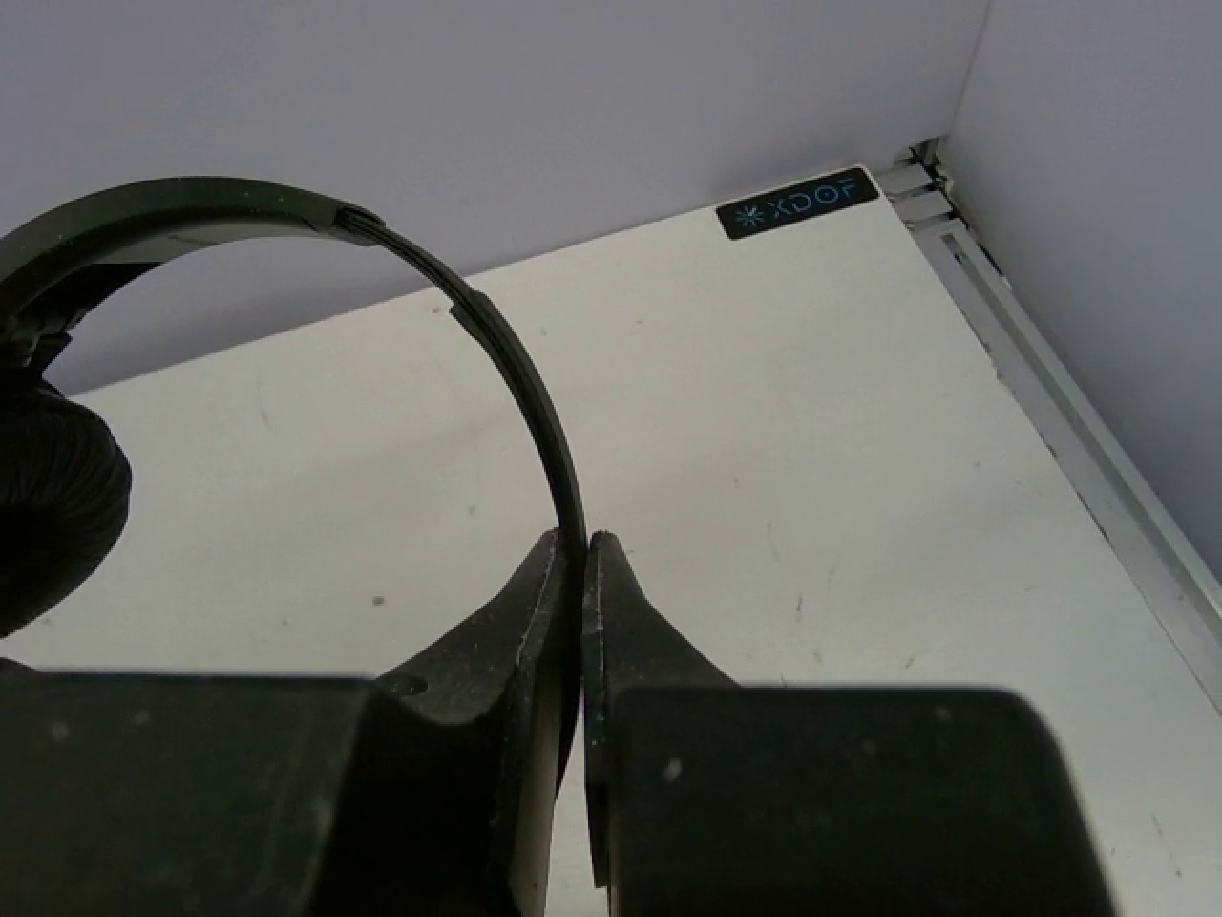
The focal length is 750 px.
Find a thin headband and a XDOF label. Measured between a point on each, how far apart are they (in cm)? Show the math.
Thin headband: pixel (516, 363), depth ≈ 12.5 cm
XDOF label: pixel (797, 201), depth ≈ 52.4 cm
Gap in the image plane ≈ 22.5 cm
Depth gap = 52.4 - 12.5 = 39.9 cm
Straight-line distance = √(gap in the image plane² + depth gap²) = √(22.5² + 39.9²) = 45.8 cm
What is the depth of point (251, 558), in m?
0.45
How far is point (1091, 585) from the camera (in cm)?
38.2
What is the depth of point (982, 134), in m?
0.50
